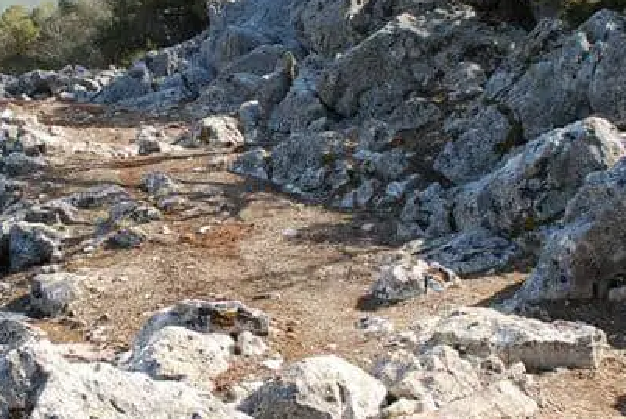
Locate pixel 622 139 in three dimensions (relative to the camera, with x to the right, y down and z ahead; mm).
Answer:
(3992, -932, 12248)

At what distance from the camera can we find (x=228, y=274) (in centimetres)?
1227

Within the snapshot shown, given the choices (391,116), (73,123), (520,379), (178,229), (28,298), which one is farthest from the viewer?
(73,123)

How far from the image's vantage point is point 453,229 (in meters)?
13.2

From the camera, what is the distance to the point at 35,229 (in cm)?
1359

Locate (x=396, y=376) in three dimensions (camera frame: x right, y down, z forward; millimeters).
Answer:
(659, 1352, 7537)

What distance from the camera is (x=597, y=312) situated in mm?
9499

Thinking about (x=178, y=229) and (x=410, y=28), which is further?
(x=410, y=28)

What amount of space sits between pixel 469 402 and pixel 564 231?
11.8 ft

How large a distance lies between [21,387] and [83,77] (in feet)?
92.0

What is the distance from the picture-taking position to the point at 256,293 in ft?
37.6

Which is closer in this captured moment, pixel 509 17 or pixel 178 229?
pixel 178 229

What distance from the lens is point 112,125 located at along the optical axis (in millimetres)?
24922

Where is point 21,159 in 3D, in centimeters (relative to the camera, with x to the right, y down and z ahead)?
(-615, -104, 1830)

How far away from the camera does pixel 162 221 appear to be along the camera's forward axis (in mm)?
14628

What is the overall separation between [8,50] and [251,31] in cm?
2691

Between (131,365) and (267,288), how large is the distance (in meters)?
3.66

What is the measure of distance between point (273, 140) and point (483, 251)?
8979 mm

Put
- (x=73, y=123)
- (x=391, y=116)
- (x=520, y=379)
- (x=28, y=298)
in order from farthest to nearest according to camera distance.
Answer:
(x=73, y=123)
(x=391, y=116)
(x=28, y=298)
(x=520, y=379)

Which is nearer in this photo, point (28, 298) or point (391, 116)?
point (28, 298)

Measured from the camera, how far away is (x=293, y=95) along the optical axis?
20609 millimetres

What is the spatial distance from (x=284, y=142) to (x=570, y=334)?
10.7m

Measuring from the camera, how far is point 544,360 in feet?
26.5
